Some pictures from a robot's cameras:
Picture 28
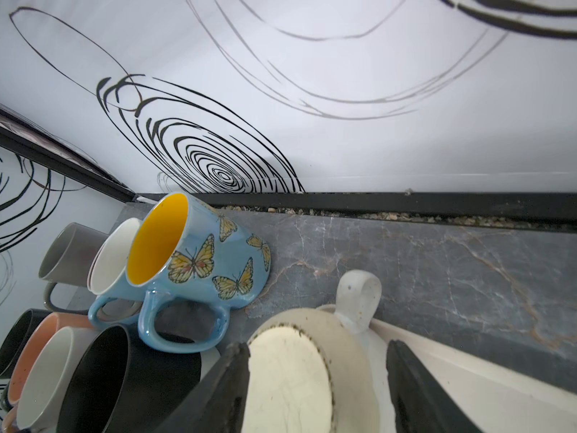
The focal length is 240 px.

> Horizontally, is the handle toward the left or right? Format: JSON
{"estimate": "left"}
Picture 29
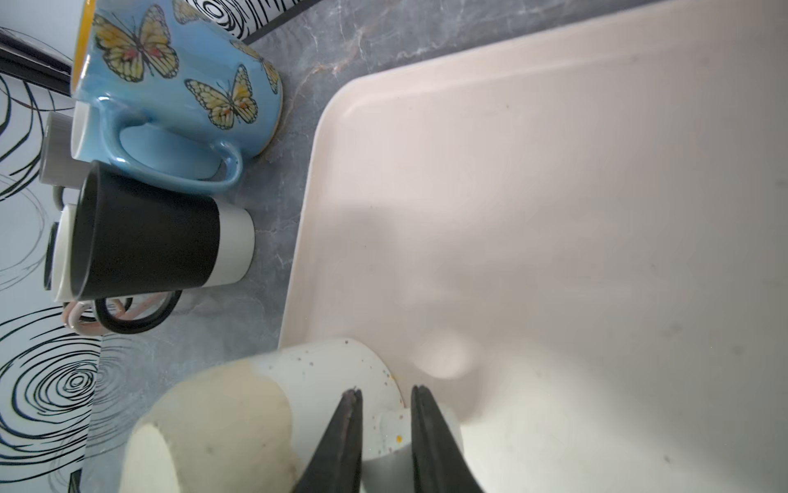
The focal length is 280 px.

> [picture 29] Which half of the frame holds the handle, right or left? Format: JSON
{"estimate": "left"}
